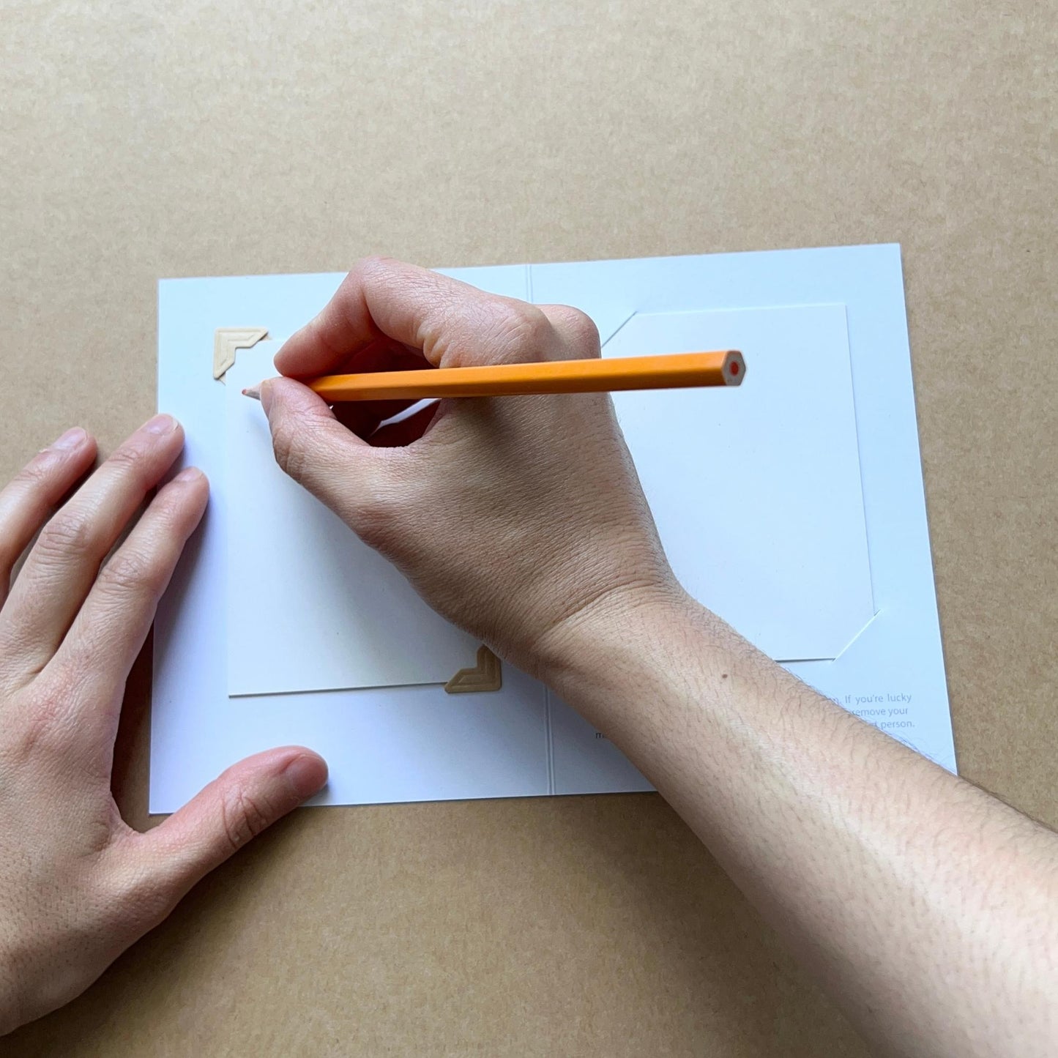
I'm wondering how far the orange pencil at pixel (535,379) is from the point at (482,729). Report lengths in cm. 17.4 centimeters
Find the real distance, not the image one, between the point at (141,686) and the point at (228,688). Report lengths in cm. 3.9 centimeters
depth of the orange pencil
Report lengths in cm. 36.4 centimeters
